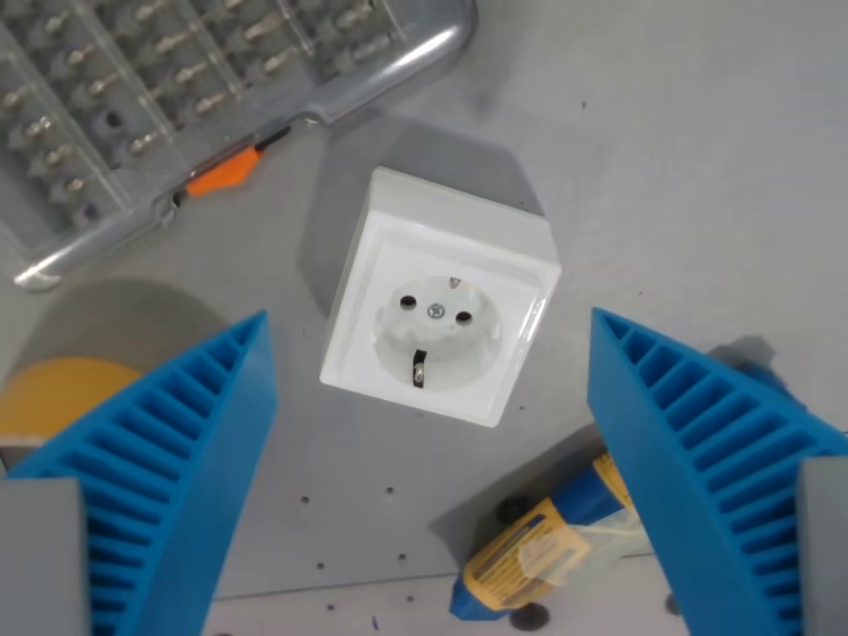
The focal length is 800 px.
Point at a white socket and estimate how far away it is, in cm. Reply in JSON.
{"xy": [452, 274], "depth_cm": 23.8}
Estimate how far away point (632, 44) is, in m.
0.256
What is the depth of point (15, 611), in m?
0.083
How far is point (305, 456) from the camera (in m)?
0.325
